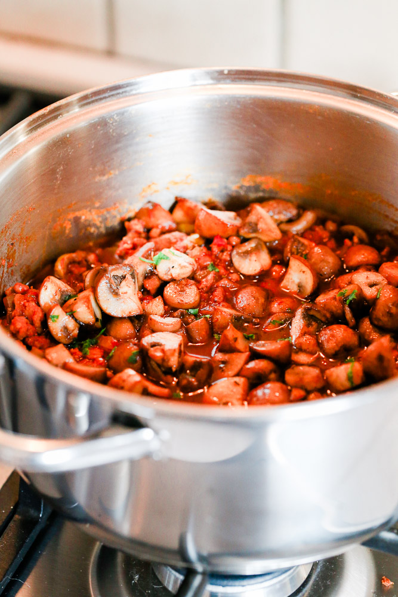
Prompt: how big is the mushroom slice with gills at 138,384 lengthwise
Use a full sentence.
Response: The true length of the mushroom slice with gills at 138,384, not its pixel size, is 3.6 centimetres.

